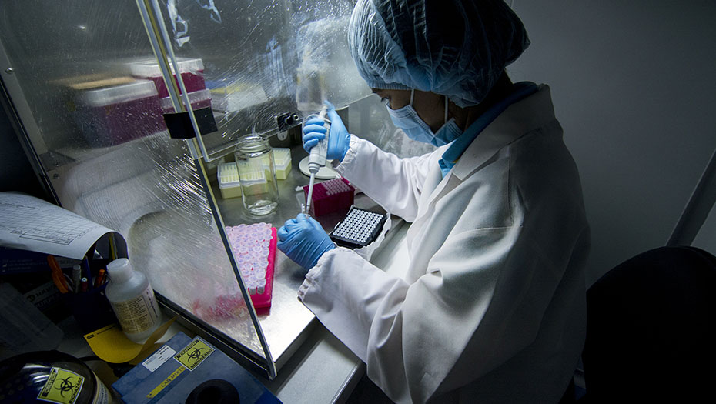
Tell me the distance from the viewpoint to the surgical face mask.
Approximately 67.3 cm.

Is the pen holder less than 30 cm from the camera?
no

Depth to pixel (517,108), please.
Close to 59.7 cm.

Where along the depth axis is the white lid container at (132,300), counting from the camera?
The depth is 53.5 cm.

Taking depth into account, what's the distance between the surgical face mask at (421,127) and the white lid container at (132,300)?
About 51.8 cm.

camera to the stacked plastic container at (118,113) distance pls
Close to 49.4 cm.

